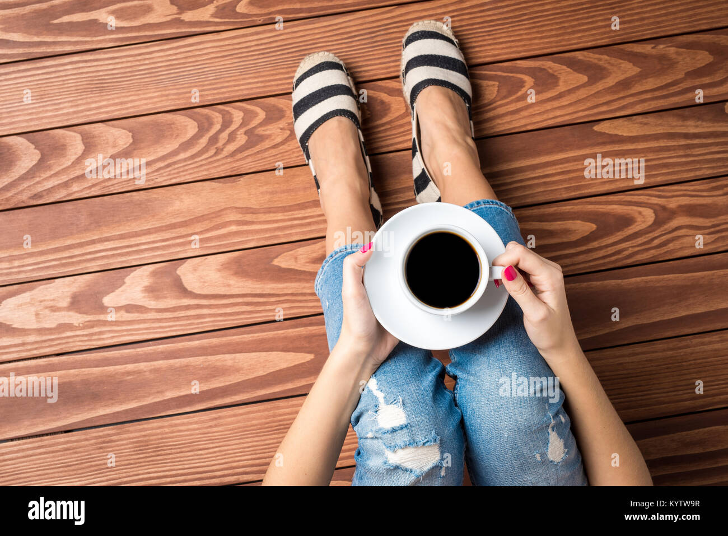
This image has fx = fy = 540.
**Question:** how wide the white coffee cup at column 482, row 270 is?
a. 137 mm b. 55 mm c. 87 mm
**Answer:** c

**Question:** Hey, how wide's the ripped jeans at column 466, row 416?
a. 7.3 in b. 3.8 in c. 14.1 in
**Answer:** c

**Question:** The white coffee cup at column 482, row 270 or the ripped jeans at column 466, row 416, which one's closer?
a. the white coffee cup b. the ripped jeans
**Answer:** a

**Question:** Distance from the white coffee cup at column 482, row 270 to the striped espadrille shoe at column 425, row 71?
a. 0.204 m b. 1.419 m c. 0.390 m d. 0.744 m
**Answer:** c

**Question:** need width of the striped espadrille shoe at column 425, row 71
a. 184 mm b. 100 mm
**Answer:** b

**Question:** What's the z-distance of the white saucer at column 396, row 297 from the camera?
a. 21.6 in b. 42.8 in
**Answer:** a

